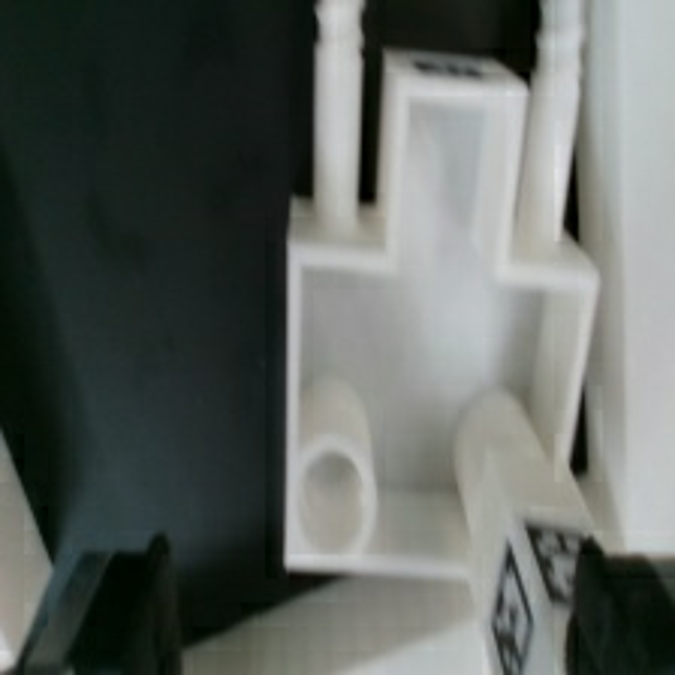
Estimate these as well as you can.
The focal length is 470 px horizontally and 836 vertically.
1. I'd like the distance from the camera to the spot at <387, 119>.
around 15.6 centimeters
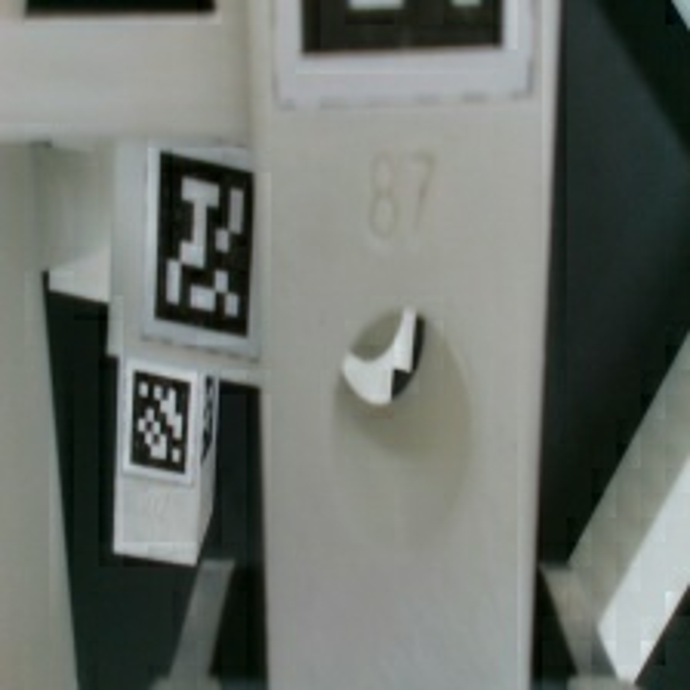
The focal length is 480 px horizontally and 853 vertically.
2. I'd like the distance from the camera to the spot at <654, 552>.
around 17.8 centimeters
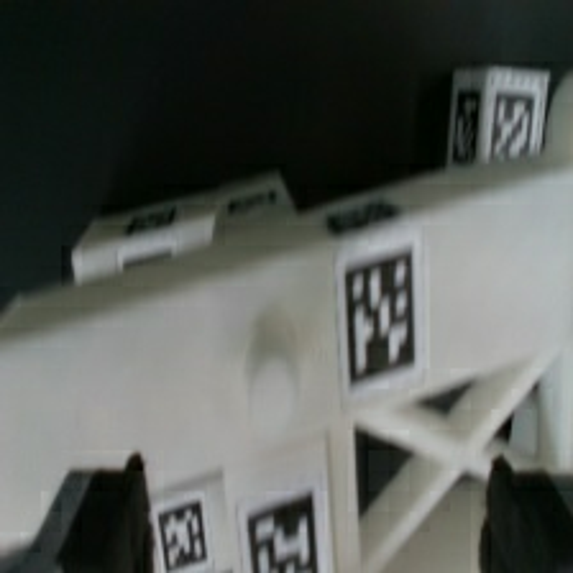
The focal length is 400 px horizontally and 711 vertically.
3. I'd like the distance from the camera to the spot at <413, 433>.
around 13.3 centimeters
